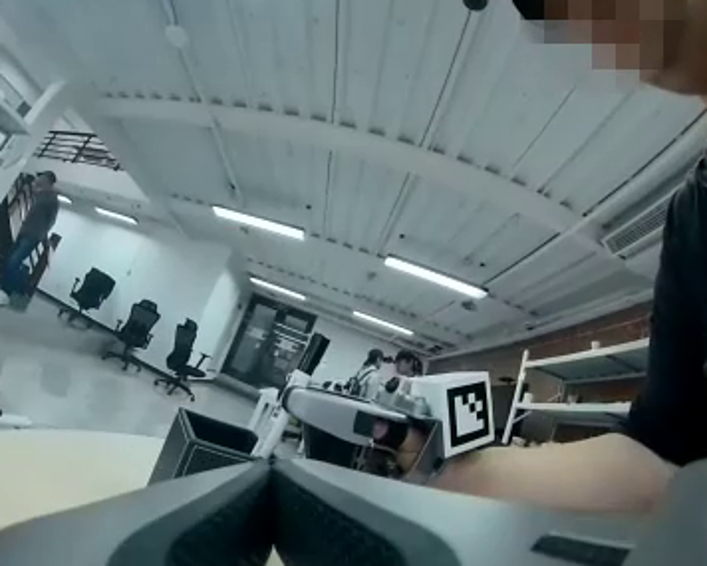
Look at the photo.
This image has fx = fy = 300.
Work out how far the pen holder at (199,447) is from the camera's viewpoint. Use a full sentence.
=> The camera is separated from the pen holder at (199,447) by 18 cm.
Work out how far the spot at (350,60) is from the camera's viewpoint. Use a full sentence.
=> The spot at (350,60) lies at roughly 179 cm from the camera.
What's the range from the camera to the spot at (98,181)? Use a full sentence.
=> From the lens, the spot at (98,181) is about 369 cm away.
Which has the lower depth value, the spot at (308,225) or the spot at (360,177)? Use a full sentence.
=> The spot at (308,225) and the spot at (360,177) differ in depth, and the closer of them is the spot at (360,177).
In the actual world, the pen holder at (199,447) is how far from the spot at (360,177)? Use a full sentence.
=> The spot at (360,177) lies at a distance from the pen holder at (199,447) of about 293 cm.
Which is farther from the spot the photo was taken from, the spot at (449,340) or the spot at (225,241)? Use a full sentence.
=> Comparing the spot at (449,340) with the spot at (225,241), the object at greater depth is the spot at (449,340).
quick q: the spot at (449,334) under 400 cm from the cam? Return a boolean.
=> false
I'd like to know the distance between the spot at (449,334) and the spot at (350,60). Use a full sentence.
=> The real-world distance between the spot at (449,334) and the spot at (350,60) is approximately 462 cm.
